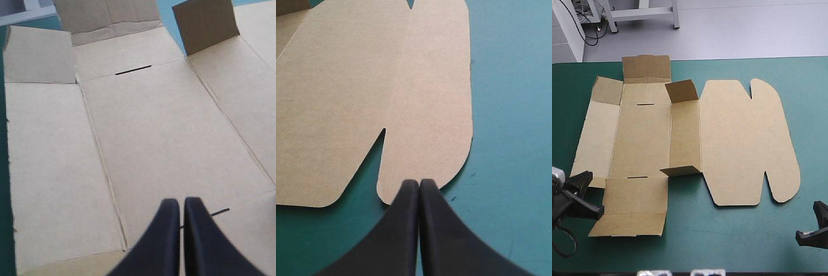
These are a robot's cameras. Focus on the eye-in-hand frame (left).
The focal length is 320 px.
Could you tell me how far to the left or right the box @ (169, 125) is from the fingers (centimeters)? left by 1.3 cm
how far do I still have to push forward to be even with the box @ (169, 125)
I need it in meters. 0.313 m
